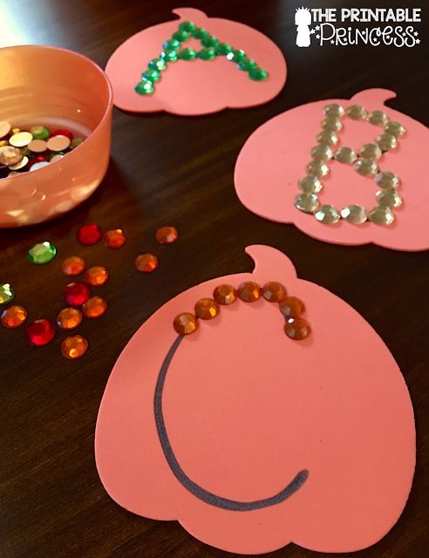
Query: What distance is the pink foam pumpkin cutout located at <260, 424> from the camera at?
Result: 15.6 inches
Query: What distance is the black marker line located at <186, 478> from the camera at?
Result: 15.1 inches
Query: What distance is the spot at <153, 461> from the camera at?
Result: 15.3 inches
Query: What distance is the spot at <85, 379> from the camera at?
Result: 16.1 inches
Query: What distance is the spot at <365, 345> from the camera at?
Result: 16.5 inches
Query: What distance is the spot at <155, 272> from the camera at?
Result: 17.7 inches
